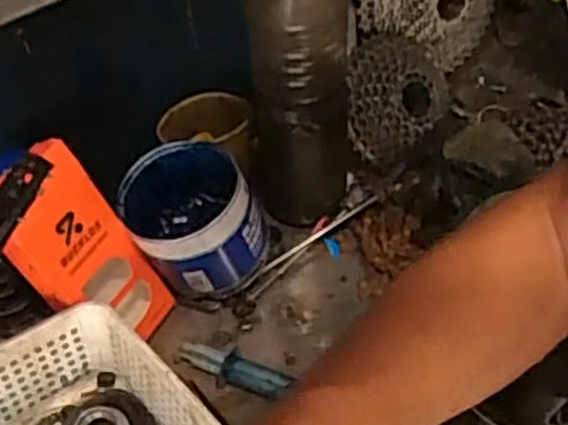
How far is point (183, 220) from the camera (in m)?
0.621
